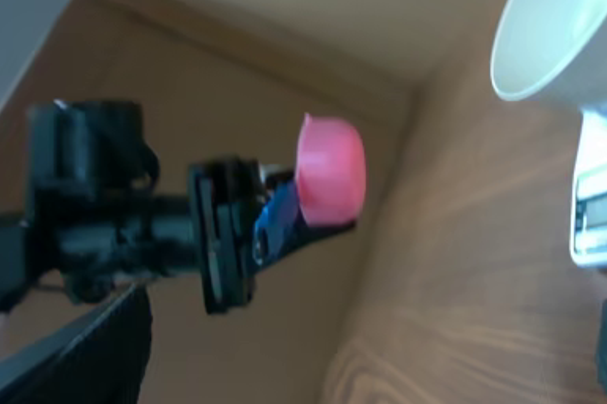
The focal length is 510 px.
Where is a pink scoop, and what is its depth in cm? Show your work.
Pixel: (330, 179)
Endpoints: (330, 119), (330, 224)
Size in pixels = 224 - 119 = 105 px
Physical size ≈ 6.8 cm
Depth = focal length × physical size / size in pixels = 510 × 6.8 / 105 = 33.0 cm
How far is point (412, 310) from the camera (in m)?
0.641
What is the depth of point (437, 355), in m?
0.522
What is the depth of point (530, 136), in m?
0.517
